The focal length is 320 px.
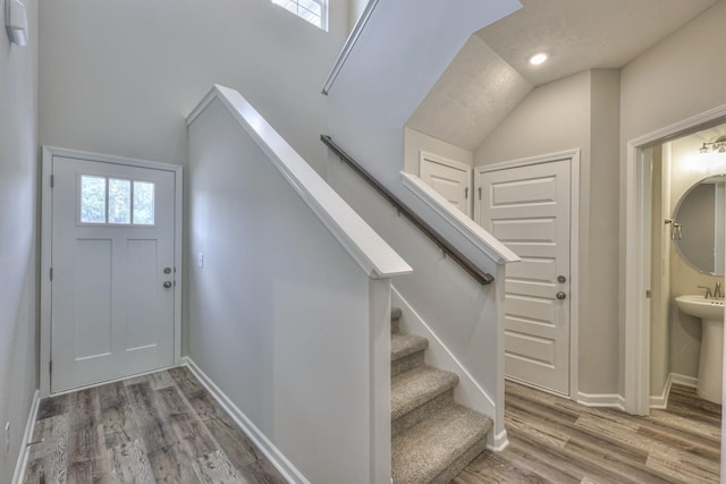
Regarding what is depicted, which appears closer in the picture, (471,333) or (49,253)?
(471,333)

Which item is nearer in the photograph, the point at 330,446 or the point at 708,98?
the point at 330,446

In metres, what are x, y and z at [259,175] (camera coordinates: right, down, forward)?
(-0.62, -0.40, 1.92)

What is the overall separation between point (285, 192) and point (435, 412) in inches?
62.8

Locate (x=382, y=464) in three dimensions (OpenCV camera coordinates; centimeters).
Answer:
(8, 87, 125)

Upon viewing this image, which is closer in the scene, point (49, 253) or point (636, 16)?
point (636, 16)

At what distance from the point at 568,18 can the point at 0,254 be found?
3.10m

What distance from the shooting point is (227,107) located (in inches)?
89.7

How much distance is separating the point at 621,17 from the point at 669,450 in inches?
104

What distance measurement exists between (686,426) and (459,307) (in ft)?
5.84

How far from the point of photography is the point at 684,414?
236 centimetres

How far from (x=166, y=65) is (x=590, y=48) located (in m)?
3.47

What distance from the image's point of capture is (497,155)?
2.97 m

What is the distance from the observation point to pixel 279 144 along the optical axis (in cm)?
181

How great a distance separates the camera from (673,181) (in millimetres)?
2830

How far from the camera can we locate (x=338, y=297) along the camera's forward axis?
135cm

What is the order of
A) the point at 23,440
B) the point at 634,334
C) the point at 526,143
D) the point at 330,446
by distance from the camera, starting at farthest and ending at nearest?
the point at 526,143 > the point at 634,334 > the point at 23,440 > the point at 330,446

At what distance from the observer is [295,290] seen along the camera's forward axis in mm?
1601

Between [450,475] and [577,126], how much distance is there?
2623mm

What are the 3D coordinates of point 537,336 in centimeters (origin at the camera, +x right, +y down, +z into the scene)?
(150, 81, 276)

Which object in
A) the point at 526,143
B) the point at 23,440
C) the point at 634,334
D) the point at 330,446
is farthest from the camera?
the point at 526,143

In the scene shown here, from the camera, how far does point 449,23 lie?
213 cm

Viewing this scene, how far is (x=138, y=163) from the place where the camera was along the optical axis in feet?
9.23
